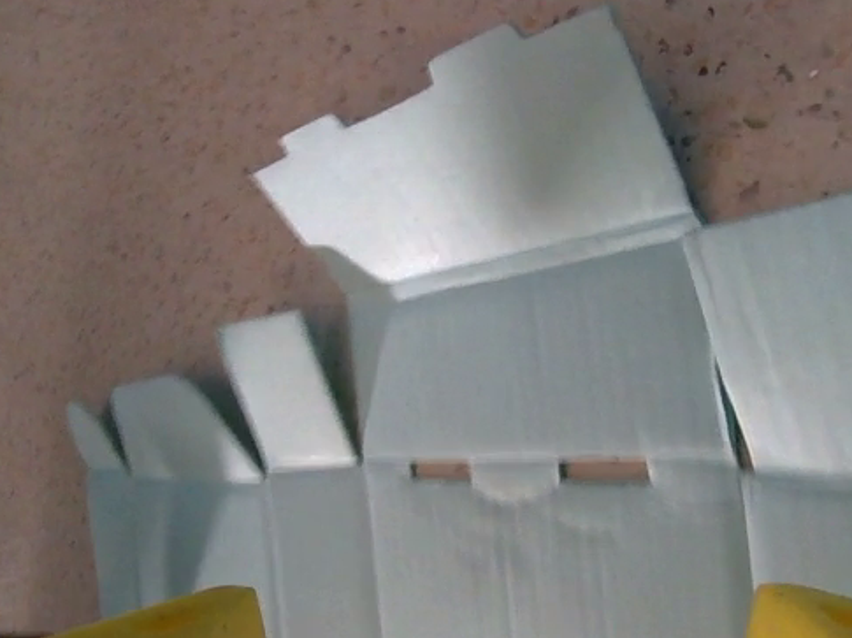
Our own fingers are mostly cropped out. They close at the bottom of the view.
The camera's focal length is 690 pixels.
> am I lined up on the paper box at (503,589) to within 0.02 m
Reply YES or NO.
NO
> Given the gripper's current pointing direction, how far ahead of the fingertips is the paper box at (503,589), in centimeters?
5.0 cm
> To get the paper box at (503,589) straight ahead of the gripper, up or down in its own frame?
down
